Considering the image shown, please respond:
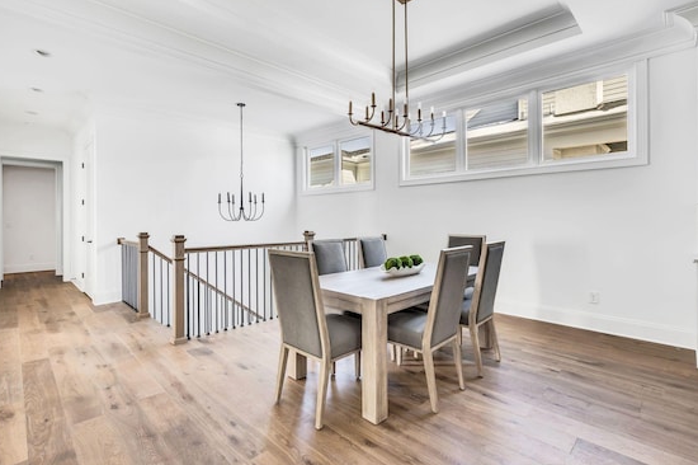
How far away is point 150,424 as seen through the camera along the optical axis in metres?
2.04

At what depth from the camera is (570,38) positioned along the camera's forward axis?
137 inches

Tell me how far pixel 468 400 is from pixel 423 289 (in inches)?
29.7

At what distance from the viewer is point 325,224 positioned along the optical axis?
6587 millimetres

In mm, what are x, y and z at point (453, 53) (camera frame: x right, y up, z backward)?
(1124, 1932, -4157)

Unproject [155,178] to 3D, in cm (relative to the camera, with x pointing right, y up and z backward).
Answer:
(-278, 77, -522)

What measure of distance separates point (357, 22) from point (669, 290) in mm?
3660

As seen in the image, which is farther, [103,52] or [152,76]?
[152,76]

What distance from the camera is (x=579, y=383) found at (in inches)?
106

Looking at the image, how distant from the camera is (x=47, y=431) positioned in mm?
1939

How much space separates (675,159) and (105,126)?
6.15m

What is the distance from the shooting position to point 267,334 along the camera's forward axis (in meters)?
3.67

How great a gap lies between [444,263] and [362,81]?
3.16 metres

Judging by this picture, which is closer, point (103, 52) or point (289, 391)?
point (289, 391)

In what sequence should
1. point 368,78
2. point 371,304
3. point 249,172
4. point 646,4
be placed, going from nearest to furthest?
point 371,304, point 646,4, point 368,78, point 249,172

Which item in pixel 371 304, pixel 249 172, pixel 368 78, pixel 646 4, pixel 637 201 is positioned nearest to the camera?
pixel 371 304

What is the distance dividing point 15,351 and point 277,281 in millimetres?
2649

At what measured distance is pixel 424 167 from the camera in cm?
518

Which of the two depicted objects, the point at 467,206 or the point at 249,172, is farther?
the point at 249,172

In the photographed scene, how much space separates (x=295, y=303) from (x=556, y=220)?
10.2ft

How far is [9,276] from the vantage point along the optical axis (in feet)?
22.2

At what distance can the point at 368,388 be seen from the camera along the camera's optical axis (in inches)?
85.5

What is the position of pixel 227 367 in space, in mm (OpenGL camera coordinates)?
(-948, -1053, -2846)
